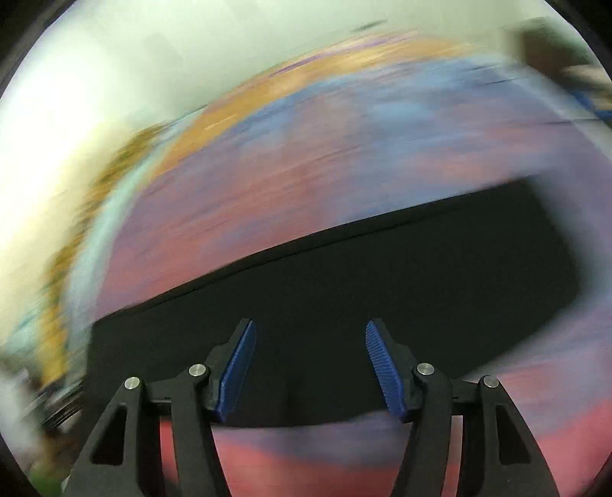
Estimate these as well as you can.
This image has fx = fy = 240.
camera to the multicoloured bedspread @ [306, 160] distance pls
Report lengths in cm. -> approx. 31.8 cm
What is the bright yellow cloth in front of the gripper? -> The cloth in front of the gripper is black, not bright yellow.
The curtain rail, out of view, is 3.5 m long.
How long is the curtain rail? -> 3.5 m
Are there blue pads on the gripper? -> Yes, on both fingers.
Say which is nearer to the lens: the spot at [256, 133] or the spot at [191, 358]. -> the spot at [191, 358]
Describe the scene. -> A black gripper with blue pads points toward a piece of dark fabric lying on a multicoloured cloth surface. The cloth has blurry patches of pink, purple, blue and orange, with a pale area behind it.
